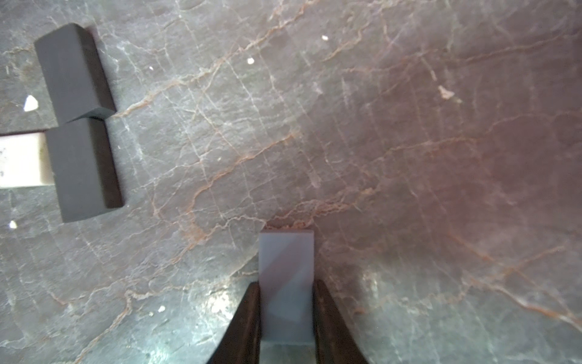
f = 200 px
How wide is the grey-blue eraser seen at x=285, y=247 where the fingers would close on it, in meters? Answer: About 0.023 meters.
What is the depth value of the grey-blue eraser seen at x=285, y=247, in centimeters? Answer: 9.0 centimeters from the camera.
